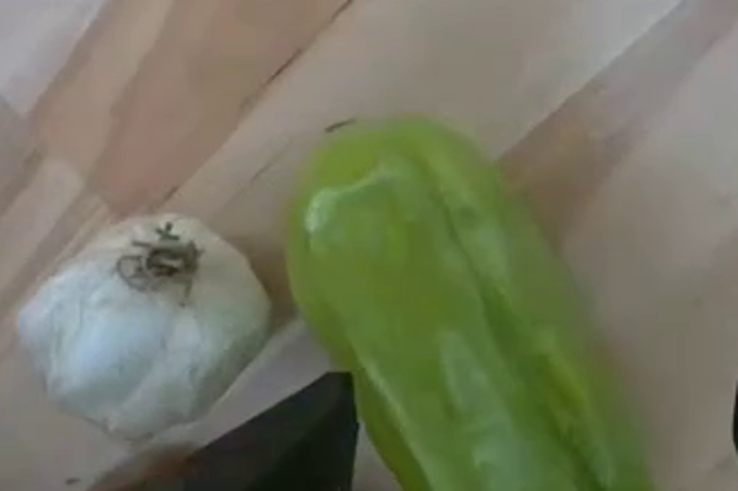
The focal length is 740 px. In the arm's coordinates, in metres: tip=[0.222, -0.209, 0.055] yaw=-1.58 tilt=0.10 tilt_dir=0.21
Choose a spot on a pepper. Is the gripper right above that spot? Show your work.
Pepper: pixel (426, 277)
Where the gripper would land: (541, 345)
Gap right in the picture ≈ -0.020 m
Gap up in the picture ≈ 0.013 m
Picture right, in the arm's axes = (cos(yaw), sin(yaw)) = (cos(-1.58), sin(-1.58)) = (-0.009, -1.000)
Picture up, in the arm's axes = (-sin(yaw), cos(yaw)) = (1.000, -0.009)
Move = gap right × picture right + gap up × picture up = -0.020 × (-0.009, -1.000) + 0.013 × (1.000, -0.009) = (0.013, 0.020) m
Goal = tip + move = (0.222, -0.209) + (0.013, 0.020) = (0.235, -0.189) m
Distance to move = √(0.013² + 0.020²) = 0.024 m
Lined up (within 0.02 m)? 0.024 ≥ 0.02, so no
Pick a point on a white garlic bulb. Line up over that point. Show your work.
White garlic bulb: pixel (142, 325)
Where the gripper would land: (541, 345)
Gap right in the picture ≈ -0.073 m
Gap up in the picture ≈ 0.002 m
Picture right, in the arm's axes = (cos(yaw), sin(yaw)) = (cos(-1.58), sin(-1.58)) = (-0.009, -1.000)
Picture up, in the arm's axes = (-sin(yaw), cos(yaw)) = (1.000, -0.009)
Move = gap right × picture right + gap up × picture up = -0.073 × (-0.009, -1.000) + 0.002 × (1.000, -0.009) = (0.003, 0.073) m
Goal = tip + move = (0.222, -0.209) + (0.003, 0.073) = (0.225, -0.136) m
Distance to move = √(0.003² + 0.073²) = 0.073 m
Lined up to begin with (within 0.02 m)? 0.073 ≥ 0.02, so no
